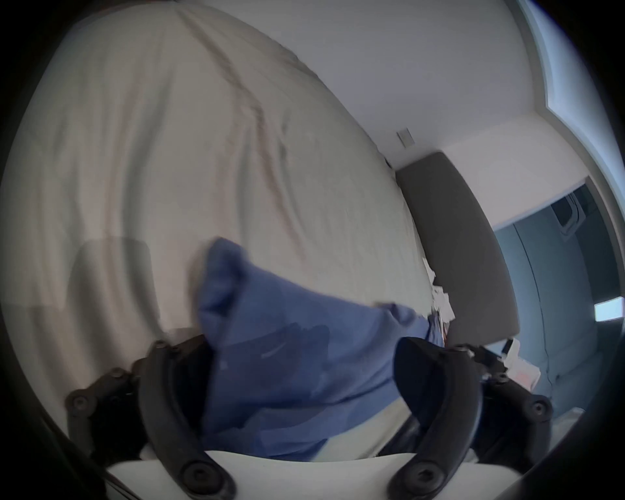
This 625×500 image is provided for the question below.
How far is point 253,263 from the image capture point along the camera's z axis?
12.3 centimetres

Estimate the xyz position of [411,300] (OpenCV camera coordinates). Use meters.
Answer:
(0.257, 0.131, 0.430)

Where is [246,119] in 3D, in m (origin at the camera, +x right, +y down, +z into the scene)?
(-0.075, -0.149, 0.167)

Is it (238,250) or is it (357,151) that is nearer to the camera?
(238,250)

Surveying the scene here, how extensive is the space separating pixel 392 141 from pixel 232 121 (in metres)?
1.48

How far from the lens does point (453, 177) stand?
104.2cm

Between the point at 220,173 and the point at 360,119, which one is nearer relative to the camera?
the point at 220,173

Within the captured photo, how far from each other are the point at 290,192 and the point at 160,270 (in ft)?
0.46

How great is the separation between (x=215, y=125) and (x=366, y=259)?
0.26 m

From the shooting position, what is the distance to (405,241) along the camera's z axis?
1.995 feet

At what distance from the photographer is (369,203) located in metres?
0.40

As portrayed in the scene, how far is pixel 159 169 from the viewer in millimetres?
85

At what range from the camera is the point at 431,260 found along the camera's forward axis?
102.8 cm

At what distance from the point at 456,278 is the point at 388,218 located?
769 mm

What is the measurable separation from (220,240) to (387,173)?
1.11 m

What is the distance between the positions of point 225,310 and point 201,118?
0.16m

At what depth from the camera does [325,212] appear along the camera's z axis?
22.7 cm

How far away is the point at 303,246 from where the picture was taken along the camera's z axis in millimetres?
172

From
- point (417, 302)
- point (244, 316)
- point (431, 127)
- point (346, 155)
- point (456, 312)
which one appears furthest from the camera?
point (431, 127)

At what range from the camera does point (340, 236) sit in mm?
235

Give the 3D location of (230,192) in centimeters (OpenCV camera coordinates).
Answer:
(-6.1, -4.4, 12.6)

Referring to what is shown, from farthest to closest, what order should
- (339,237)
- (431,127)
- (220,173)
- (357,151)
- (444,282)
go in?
(431,127) → (444,282) → (357,151) → (339,237) → (220,173)

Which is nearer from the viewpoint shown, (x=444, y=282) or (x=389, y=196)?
(x=389, y=196)
